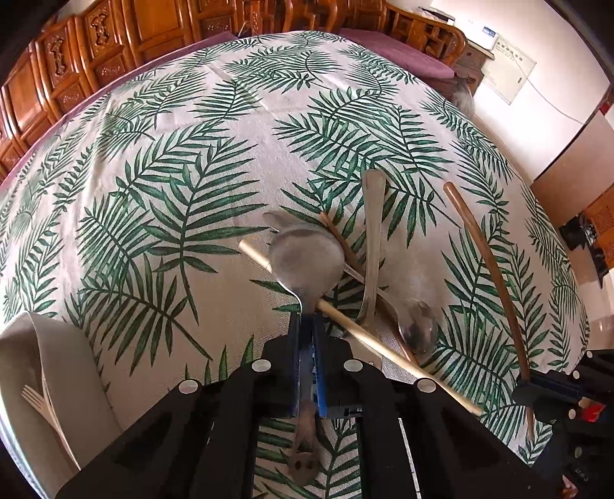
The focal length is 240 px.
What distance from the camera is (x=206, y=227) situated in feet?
0.483

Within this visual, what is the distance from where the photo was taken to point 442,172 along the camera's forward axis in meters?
0.189

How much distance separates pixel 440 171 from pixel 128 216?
277mm

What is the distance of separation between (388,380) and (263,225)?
0.117 m

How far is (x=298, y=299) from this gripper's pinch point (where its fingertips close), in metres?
0.014

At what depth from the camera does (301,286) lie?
13.1cm

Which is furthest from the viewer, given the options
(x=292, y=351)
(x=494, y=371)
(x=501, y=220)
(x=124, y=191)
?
(x=501, y=220)

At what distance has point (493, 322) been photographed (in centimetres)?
13.8

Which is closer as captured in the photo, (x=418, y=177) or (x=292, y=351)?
(x=292, y=351)

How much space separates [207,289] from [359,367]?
9.8cm

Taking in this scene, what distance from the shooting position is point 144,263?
0.134 m

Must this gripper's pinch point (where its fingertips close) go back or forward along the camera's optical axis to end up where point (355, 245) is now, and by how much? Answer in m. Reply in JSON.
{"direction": "forward", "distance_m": 0.020}

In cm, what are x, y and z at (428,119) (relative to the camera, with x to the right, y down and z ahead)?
(15.2, -17.7, 22.7)

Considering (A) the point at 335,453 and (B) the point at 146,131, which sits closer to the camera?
(A) the point at 335,453

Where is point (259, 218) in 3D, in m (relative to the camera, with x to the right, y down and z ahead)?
(-0.031, -0.028, 0.153)

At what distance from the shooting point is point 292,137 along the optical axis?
0.185 meters

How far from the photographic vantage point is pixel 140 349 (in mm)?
113

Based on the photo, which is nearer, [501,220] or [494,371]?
[494,371]

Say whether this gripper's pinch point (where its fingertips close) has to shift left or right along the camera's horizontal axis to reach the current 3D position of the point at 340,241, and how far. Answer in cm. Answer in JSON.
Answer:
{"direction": "right", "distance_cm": 2.2}

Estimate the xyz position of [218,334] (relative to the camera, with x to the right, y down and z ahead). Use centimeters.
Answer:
(-5.0, 4.2, 12.3)

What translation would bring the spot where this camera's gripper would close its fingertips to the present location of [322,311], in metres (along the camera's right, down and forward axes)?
(0.009, -0.007, 0.001)

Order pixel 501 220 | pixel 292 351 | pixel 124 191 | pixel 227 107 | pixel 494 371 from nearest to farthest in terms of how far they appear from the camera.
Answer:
pixel 292 351 < pixel 494 371 < pixel 124 191 < pixel 501 220 < pixel 227 107

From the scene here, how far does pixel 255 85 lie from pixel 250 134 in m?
0.108

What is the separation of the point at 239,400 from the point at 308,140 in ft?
0.636

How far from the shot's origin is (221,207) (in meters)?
0.154

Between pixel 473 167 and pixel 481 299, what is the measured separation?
156 millimetres

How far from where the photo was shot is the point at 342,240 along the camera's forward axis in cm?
15.2
